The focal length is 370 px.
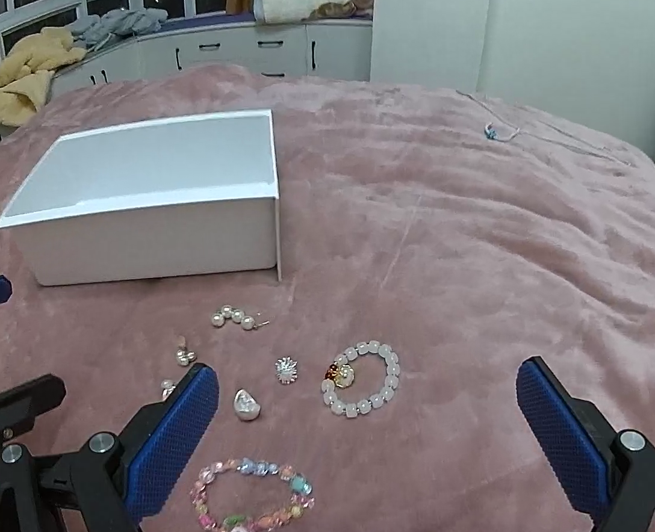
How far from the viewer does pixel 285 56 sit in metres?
1.527

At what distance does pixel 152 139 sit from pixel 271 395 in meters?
0.326

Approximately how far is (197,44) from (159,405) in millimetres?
2016

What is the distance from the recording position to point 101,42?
148.4 centimetres

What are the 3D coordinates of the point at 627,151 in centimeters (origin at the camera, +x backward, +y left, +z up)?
(-52.5, -58.4, 22.6)

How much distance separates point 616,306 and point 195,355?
0.396 metres

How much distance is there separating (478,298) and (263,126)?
305mm

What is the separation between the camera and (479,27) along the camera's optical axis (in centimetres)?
95.8

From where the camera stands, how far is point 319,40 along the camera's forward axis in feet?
4.676

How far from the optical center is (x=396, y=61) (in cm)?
112.6

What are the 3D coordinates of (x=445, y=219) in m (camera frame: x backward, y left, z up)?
(-0.398, -0.132, 0.052)

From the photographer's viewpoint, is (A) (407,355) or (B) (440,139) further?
(B) (440,139)

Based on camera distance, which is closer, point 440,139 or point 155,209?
point 155,209

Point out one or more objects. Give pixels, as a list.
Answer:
- white bead bracelet [363,387]
- pastel multicoloured bracelet [253,510]

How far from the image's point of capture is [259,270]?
36.3cm

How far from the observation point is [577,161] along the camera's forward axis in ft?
1.595

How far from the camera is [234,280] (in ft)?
1.155

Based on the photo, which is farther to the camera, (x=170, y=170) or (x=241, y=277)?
(x=170, y=170)
